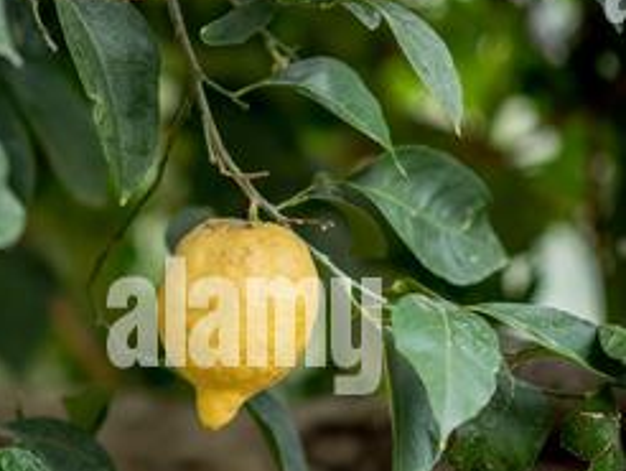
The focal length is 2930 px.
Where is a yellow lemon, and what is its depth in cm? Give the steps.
Location: (237, 311)
Edges: (209, 426), (258, 225)
Size in the image = √((258 - 209)² + (426 - 225)²) = 207 px
Physical size ≈ 9.4 cm
Distance = focal length × physical size / size in the image = 2930 × 9.4 / 207 = 133.1 cm
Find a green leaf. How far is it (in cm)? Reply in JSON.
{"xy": [118, 82], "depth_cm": 139.1}
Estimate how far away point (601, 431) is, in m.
1.421
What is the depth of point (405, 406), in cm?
137.6
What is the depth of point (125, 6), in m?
1.404
